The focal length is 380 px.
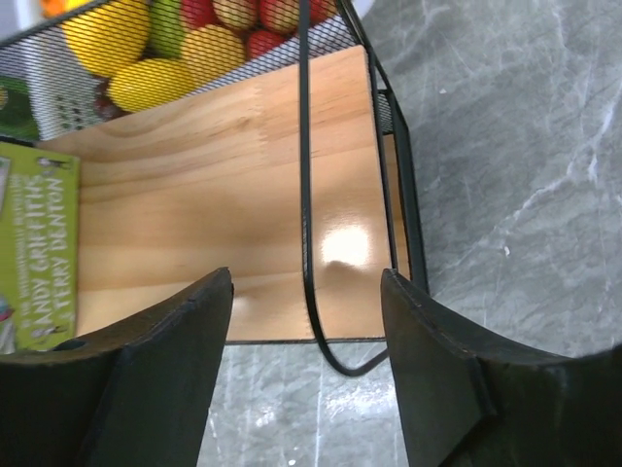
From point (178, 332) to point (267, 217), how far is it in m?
0.12

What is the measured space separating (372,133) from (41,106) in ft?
1.19

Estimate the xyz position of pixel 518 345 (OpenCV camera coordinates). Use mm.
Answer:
(40, 23, 76)

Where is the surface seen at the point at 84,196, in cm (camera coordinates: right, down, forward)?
(-16.3, -2.5, 26.3)

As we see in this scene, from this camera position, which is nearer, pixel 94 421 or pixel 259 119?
pixel 94 421

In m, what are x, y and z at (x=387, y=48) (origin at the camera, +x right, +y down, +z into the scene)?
(0.066, -0.177, 0.366)

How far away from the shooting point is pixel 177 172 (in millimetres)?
237

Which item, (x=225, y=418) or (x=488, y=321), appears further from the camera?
(x=225, y=418)

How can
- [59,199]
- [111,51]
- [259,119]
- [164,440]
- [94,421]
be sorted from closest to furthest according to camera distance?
1. [94,421]
2. [164,440]
3. [259,119]
4. [59,199]
5. [111,51]

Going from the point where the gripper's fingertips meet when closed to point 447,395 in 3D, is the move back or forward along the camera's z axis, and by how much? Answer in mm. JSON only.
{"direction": "back", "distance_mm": 78}

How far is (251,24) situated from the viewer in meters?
0.33

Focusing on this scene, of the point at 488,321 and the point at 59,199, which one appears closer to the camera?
the point at 59,199

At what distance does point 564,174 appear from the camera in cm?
31.0

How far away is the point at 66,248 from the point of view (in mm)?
252

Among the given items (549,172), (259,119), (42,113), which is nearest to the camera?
(259,119)

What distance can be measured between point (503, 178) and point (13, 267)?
360 mm

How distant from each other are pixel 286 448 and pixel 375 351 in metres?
0.14

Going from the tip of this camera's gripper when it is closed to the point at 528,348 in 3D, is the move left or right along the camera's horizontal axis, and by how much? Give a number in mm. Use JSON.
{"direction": "right", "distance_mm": 47}

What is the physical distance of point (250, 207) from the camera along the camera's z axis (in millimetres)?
218

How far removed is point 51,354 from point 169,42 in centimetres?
37.3

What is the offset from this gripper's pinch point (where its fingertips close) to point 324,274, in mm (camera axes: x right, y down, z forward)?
(8, 4, 51)

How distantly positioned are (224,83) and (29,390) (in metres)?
0.29

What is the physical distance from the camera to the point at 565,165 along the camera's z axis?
0.31 meters

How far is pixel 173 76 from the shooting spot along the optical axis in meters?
0.35

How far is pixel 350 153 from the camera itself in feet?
0.65

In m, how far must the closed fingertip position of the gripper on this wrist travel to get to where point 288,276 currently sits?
0.06

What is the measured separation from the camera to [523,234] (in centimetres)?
31.9
